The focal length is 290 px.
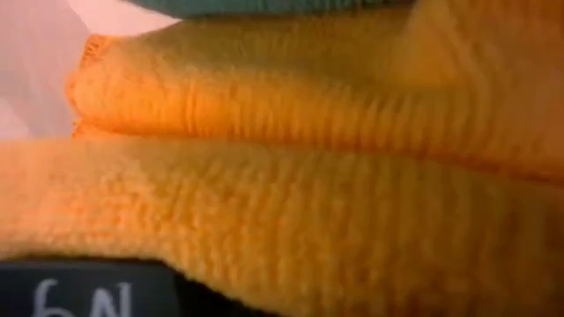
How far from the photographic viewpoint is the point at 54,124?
0.380 ft

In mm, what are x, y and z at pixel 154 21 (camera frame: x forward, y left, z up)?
(124, 55, 59)

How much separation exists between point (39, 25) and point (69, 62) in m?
0.020

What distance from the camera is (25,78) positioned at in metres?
0.117

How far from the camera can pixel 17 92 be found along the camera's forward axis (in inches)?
4.56

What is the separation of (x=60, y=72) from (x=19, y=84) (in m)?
0.016

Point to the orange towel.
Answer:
(307, 176)

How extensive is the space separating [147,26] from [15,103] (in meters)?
0.062

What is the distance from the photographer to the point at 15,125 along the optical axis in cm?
11.4

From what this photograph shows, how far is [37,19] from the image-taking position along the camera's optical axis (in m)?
0.119

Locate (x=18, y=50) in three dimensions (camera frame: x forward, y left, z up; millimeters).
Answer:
(117, 109, 44)

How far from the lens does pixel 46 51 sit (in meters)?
0.119

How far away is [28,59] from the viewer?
0.118 meters

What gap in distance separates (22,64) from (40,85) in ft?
0.037

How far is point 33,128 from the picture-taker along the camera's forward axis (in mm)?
115
